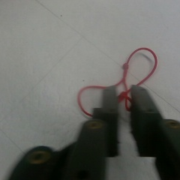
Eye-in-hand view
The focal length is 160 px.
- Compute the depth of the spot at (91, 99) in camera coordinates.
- ~12.2cm.
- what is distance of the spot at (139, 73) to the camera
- ~12.3cm.
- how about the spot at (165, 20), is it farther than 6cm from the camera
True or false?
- True.
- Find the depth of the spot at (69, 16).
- ~14.0cm.
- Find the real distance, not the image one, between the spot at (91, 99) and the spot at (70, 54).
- ~4.0cm.
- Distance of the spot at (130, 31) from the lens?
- ~13.2cm.
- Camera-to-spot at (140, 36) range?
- ~13.0cm.
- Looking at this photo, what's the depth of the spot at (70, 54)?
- ~13.2cm.
